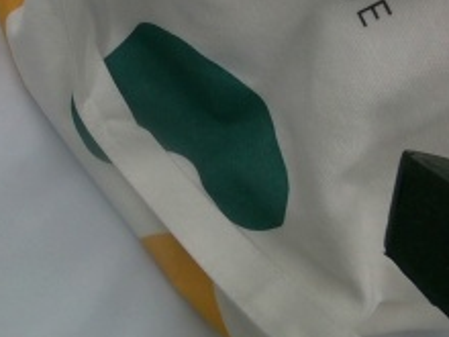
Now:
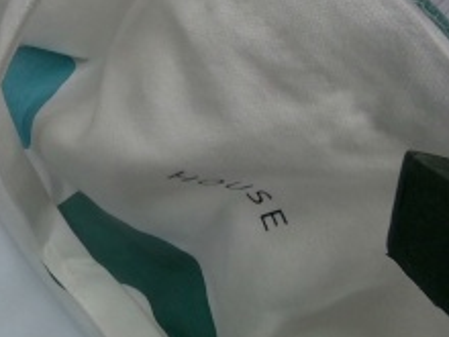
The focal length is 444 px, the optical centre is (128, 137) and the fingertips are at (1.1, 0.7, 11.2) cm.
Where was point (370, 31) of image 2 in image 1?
out of view
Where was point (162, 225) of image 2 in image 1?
[232, 47]
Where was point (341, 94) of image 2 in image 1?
out of view
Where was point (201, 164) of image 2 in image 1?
out of view
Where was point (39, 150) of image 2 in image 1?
out of view
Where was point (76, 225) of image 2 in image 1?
[122, 82]
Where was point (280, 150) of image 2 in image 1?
out of view
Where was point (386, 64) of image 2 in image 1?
out of view
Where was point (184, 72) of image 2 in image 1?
out of view
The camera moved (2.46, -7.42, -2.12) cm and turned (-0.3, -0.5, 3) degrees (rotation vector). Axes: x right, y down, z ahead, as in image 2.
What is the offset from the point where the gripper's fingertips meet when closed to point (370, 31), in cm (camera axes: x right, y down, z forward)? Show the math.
Match in image 1: out of view, so can't triangulate
Depth ≈ 10.0 cm
Right of the camera = (x - centre x) · depth / focal length = (370 - 128) · 10.0 / 444 = 5.5 cm
Down from the camera = (y - centre y) · depth / focal length = (31 - 137) · 10.0 / 444 = -2.4 cm
Offset = (right, down, depth) - fingertips = (5.5, -2.4, 10.0) - (1.1, 0.7, 11.2) = (4.4, -3.1, -1.2) cm
Between the fingers? no
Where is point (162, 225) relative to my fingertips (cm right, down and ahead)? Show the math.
Match in image 1: (232, 47)
Lens distortion: small
Corrected for the turn = (232, 47) rotated by (0.3, 0.5, -3) degrees = (231, 39)
Shift in y = 39 - 225 = -186 px
Pixels from centre = 39 - 137 = -98 px
Depth = (focal length · move down - pixels from centre · move ahead) / shift = (444 · (-7.42) - (-98) · (-2.12)) / (-186) = (-3294.48 - 207.76) / (-186) = -3502.24 / (-186) = 18.8 cm
Right of the camera = (x - centre x) · depth / focal length = (162 - 128) · 18.8 / 444 = 1.4 cm
Down from the camera = (y - centre y) · depth / focal length = (225 - 137) · 18.8 / 444 = 3.7 cm
Offset = (right, down, depth) - fingertips = (1.4, 3.7, 18.8) - (1.1, 0.7, 11.2) = (0.3, 3.0, 7.6) cm
Between the fingers? no
